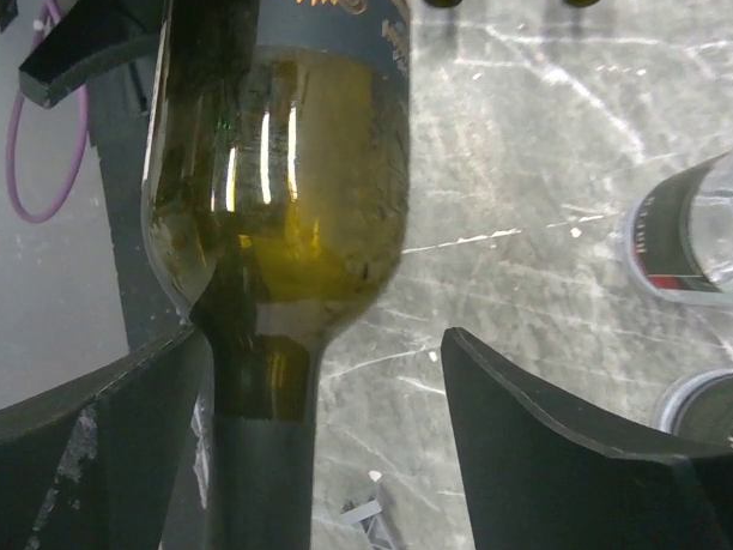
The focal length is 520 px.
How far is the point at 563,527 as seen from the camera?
0.232ft

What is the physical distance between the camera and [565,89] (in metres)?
0.403

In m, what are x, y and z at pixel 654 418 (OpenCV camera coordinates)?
(0.210, 0.105, 0.389)

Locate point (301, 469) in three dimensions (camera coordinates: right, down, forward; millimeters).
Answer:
(-17, 50, 132)

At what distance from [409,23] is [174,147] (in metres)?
0.077

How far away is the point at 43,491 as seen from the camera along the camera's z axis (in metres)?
0.070

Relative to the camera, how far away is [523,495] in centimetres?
8.6

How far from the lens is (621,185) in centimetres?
39.8

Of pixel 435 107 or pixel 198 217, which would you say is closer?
pixel 198 217

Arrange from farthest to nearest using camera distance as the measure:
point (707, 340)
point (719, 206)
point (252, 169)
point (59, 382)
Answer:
point (59, 382) → point (707, 340) → point (719, 206) → point (252, 169)

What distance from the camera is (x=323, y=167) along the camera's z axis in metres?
0.124

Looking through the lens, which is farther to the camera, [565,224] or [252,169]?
[565,224]

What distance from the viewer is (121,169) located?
0.440 meters

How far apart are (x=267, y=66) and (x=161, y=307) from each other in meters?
0.356

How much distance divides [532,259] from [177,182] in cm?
32.9

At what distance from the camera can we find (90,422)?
0.274 ft

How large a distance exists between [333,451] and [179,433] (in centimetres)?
31.1

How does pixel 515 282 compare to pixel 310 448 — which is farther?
pixel 515 282

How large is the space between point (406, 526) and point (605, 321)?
8.71 inches

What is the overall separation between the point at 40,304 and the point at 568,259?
0.450 m

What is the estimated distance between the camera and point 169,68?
0.443 ft

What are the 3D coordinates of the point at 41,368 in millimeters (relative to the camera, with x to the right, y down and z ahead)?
(-292, 84, 448)

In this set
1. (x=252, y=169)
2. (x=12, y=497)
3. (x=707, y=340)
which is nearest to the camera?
(x=12, y=497)
